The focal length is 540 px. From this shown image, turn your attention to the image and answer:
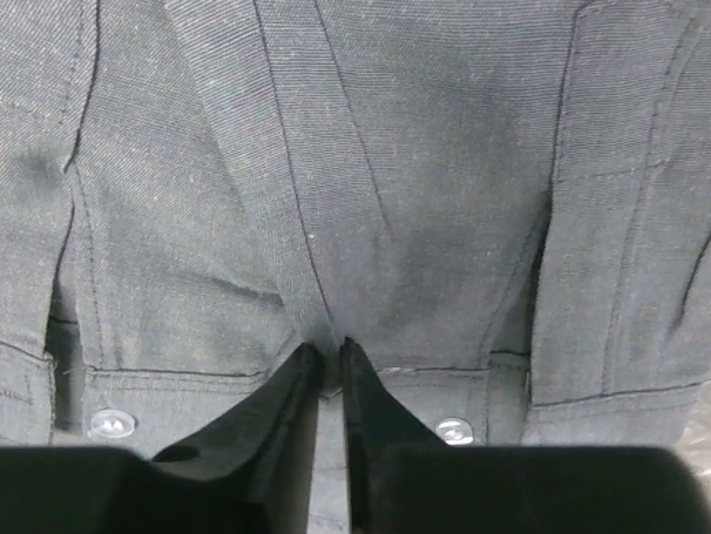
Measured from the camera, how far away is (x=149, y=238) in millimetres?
124

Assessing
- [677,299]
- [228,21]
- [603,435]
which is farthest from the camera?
[603,435]

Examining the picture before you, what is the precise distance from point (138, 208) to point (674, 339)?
140mm

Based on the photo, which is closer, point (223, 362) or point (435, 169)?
point (435, 169)

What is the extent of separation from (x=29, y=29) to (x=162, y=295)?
0.206ft

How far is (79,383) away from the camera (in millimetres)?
152

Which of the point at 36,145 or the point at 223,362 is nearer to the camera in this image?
the point at 36,145

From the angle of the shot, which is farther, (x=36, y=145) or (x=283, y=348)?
(x=283, y=348)

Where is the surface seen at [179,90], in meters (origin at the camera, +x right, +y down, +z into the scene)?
(-0.034, -0.034, 0.104)

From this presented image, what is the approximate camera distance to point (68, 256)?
0.411ft

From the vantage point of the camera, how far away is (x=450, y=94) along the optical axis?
106mm

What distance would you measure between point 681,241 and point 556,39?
6.0 cm

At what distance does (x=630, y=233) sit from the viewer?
0.406 feet

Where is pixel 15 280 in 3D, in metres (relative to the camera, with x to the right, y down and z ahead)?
(-0.081, 0.003, 0.127)

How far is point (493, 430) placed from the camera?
16.4 cm

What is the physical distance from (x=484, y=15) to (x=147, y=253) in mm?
88

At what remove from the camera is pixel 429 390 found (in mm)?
155

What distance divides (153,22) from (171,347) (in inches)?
3.18

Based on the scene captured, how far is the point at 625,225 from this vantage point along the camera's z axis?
0.123m

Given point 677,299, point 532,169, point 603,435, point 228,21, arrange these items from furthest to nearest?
point 603,435 → point 677,299 → point 532,169 → point 228,21

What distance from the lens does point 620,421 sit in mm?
161

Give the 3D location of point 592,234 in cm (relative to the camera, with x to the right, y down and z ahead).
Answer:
(5.4, -0.7, 12.4)

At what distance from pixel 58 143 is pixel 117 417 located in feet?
0.268
